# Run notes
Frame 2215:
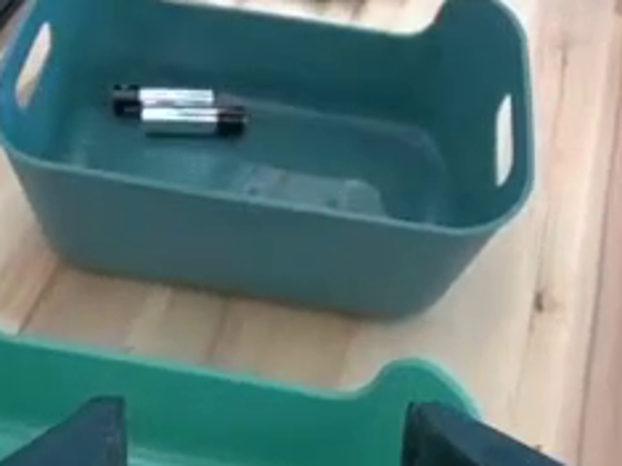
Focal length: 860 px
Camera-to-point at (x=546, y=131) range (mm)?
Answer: Approximately 462 mm.
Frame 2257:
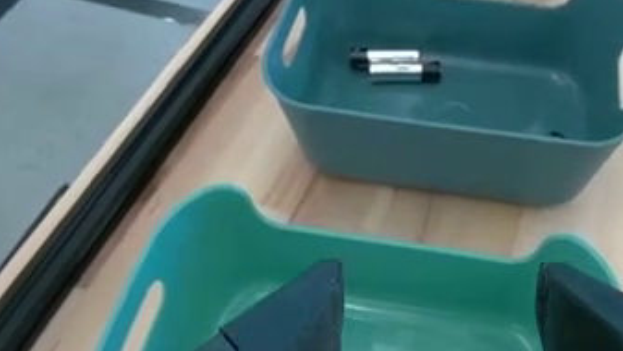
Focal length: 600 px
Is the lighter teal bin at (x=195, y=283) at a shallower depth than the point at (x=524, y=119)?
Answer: yes
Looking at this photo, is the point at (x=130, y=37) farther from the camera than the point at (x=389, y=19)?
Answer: yes
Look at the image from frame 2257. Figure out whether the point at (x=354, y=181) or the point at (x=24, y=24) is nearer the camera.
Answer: the point at (x=354, y=181)
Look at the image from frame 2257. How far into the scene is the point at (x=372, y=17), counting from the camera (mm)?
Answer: The camera is 422 mm from the point at (x=372, y=17).
